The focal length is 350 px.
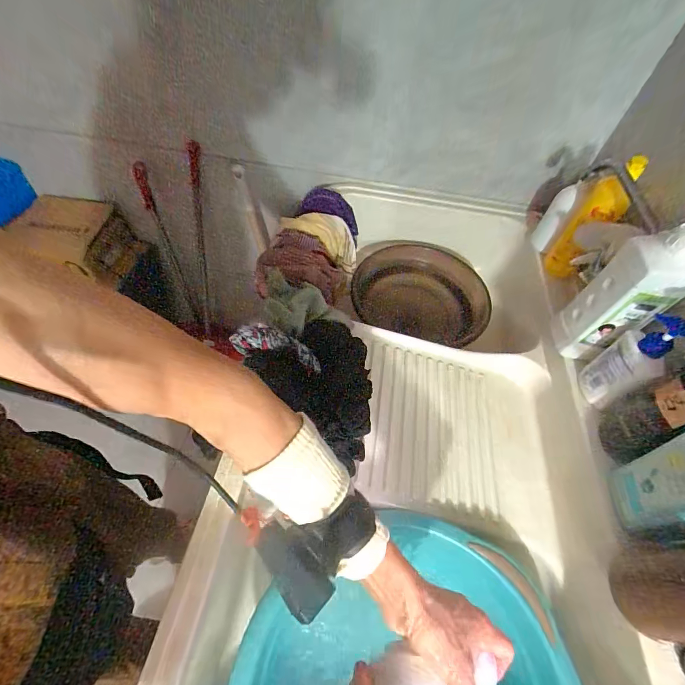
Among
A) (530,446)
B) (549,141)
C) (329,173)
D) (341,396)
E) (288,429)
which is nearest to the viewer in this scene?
(288,429)

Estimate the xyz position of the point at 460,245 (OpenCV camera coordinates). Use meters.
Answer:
(0.327, -0.272, 0.965)

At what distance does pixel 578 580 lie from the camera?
0.530 m

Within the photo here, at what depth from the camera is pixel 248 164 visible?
81.2 cm

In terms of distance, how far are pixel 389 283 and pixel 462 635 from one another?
69.5 cm

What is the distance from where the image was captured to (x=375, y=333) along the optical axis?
2.076 feet

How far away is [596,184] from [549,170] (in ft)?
0.621

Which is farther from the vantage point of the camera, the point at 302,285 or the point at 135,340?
the point at 302,285

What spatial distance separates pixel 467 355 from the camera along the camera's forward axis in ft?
2.189

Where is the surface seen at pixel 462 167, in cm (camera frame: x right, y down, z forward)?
(26.1, -38.2, 75.4)

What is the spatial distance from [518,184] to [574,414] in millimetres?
521

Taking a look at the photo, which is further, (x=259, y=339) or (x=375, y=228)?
(x=375, y=228)

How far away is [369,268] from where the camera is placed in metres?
0.841

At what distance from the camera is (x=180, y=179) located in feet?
2.096

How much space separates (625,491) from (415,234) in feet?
2.312

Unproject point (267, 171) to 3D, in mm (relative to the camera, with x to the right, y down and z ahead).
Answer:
(-181, -412, 826)

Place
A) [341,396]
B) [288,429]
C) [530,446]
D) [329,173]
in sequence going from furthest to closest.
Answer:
1. [329,173]
2. [530,446]
3. [341,396]
4. [288,429]

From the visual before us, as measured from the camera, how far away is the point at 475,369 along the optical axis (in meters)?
0.658

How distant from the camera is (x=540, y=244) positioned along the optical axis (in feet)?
2.419

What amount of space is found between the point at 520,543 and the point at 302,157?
2.826ft

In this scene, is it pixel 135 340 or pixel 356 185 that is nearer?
pixel 135 340

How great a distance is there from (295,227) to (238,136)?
28.8 centimetres

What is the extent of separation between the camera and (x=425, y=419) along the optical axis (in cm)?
58.8
